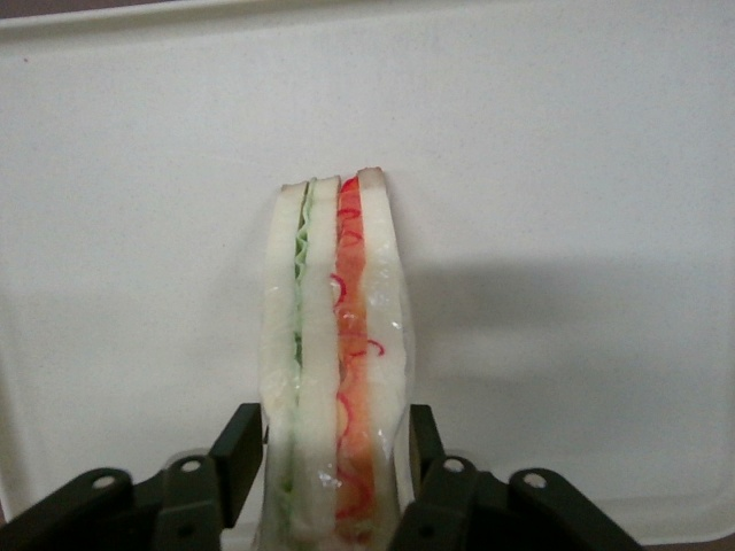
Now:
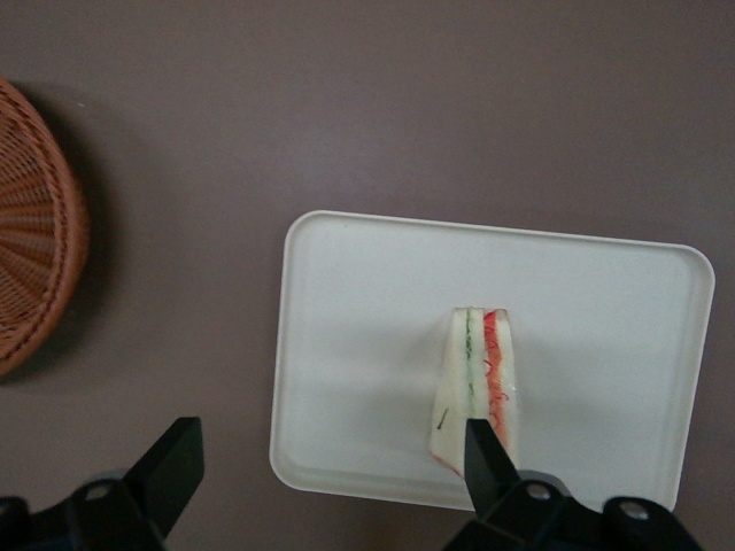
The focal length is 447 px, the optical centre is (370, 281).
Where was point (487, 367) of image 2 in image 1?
[336, 290]
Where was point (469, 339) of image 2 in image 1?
[302, 239]
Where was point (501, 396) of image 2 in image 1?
[366, 349]
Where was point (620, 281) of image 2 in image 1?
[606, 63]
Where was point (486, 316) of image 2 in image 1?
[342, 188]
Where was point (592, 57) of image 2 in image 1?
out of view
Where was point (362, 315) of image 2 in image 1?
[111, 237]
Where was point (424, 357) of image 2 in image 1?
[248, 297]
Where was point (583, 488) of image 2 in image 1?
[595, 483]
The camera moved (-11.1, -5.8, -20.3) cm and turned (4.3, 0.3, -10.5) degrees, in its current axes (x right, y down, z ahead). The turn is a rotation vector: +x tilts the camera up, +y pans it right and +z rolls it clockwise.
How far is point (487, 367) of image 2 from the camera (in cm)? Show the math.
Match in image 1: (336, 290)
Lens distortion: small
With the camera's turn undone = (336, 290) rotated by (-4.3, -0.3, 10.5) degrees = (329, 317)
Parallax in x = 329 − 487 = -158 px
Pixels from centre = 329 − 370 = -41 px
Depth = (focal length × move right − pixels from centre × move ahead) / parallax = (447 × (-11.1) − (-41) × (-20.3)) / (-158) = (-4961.7 − 832.3) / (-158) = -5794 / (-158) = 36.7 cm
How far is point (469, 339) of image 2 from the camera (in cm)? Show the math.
Match in image 1: (302, 239)
Lens distortion: small
With the camera's turn undone = (302, 239) rotated by (-4.3, -0.3, 10.5) degrees = (306, 261)
Parallax in x = 306 − 469 = -163 px
Pixels from centre = 306 − 370 = -64 px
Depth = (focal length × move right − pixels from centre × move ahead) / parallax = (447 × (-11.1) − (-64) × (-20.3)) / (-163) = (-4961.7 − 1299.2) / (-163) = -6260.9 / (-163) = 38.4 cm
